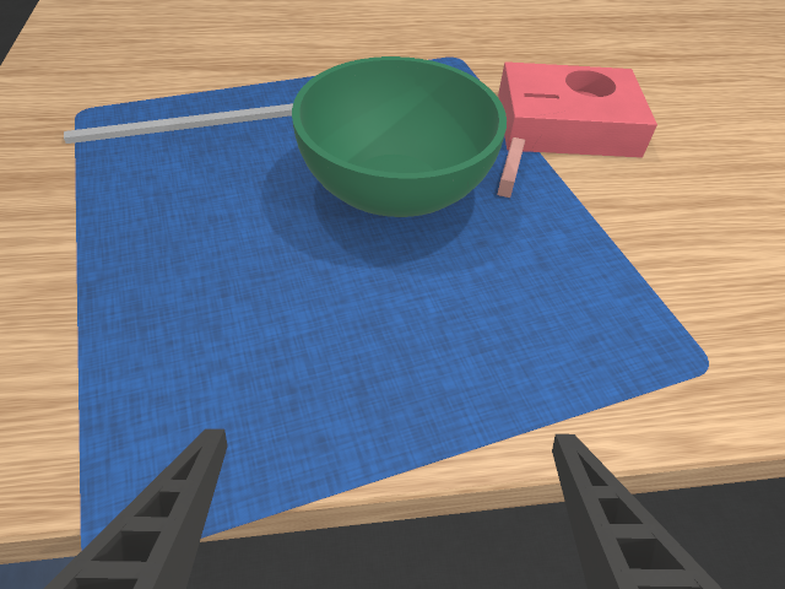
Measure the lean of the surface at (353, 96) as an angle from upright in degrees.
About 18 deg.

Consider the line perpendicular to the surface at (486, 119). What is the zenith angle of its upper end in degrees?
About 80 deg.

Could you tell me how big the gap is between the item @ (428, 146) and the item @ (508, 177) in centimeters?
About 1.7 centimeters.

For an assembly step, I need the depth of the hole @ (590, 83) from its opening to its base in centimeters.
About 1.8 centimeters.

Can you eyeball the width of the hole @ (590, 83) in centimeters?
About 3.8 centimeters.

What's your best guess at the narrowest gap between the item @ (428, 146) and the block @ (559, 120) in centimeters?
About 3.4 centimeters.

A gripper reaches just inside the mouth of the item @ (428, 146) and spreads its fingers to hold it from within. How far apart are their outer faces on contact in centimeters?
About 12.2 centimeters.

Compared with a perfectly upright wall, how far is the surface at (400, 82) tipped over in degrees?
About 12 deg.

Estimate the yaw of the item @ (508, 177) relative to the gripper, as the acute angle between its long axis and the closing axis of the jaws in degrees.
About 74 deg.

